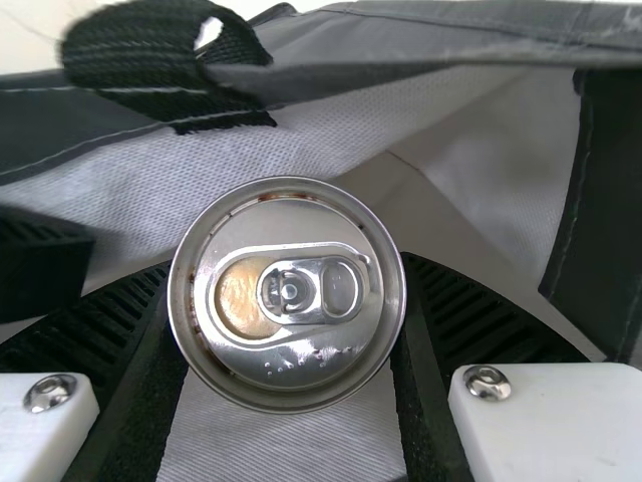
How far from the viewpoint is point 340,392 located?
89 millimetres

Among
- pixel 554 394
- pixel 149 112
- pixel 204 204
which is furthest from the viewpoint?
pixel 204 204

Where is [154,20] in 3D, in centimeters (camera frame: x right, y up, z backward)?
(-3.1, 4.1, -7.3)

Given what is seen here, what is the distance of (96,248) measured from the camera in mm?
120

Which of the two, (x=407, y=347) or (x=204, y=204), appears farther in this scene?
(x=204, y=204)

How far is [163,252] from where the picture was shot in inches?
5.13

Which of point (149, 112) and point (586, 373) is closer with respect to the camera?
point (586, 373)

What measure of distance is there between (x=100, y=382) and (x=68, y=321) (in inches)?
0.75

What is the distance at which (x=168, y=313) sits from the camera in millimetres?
88

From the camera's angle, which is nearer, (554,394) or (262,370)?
(554,394)

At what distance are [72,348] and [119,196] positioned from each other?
0.052 m

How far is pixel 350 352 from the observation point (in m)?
0.090

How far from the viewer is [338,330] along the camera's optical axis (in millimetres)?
90

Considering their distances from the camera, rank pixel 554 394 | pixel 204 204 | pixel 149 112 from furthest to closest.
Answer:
pixel 204 204 → pixel 149 112 → pixel 554 394

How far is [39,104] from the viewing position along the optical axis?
87mm

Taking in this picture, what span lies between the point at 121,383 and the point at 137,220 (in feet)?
0.203

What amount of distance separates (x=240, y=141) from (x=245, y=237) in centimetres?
3.4

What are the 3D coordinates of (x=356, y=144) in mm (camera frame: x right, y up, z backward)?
(10, 28, -115)

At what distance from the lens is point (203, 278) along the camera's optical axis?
9.1 centimetres

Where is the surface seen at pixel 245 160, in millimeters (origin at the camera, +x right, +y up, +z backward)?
(-23, 24, -116)

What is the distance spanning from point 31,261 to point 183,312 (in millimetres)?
44

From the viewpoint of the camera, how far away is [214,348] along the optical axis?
89 millimetres

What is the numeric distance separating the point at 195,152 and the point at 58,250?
44 mm
